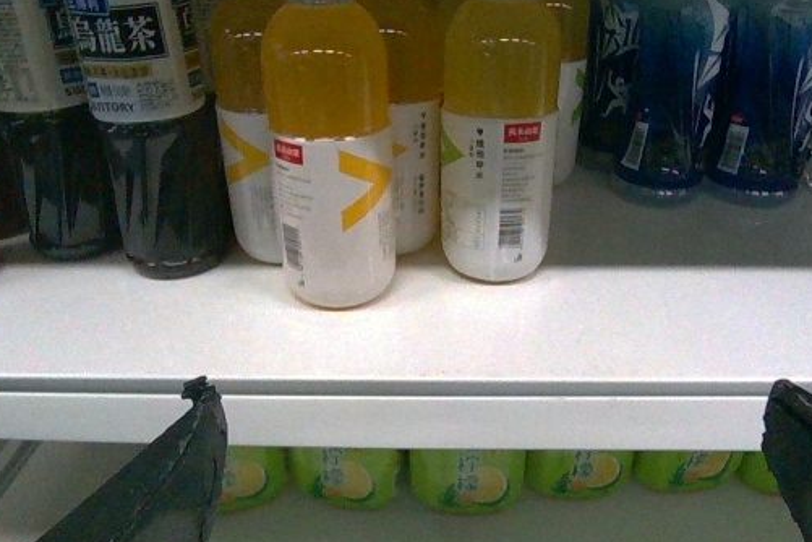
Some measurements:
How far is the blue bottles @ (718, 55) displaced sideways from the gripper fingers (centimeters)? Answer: right: 18.7 centimeters
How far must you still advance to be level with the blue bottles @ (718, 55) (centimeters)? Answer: 39.2 centimeters
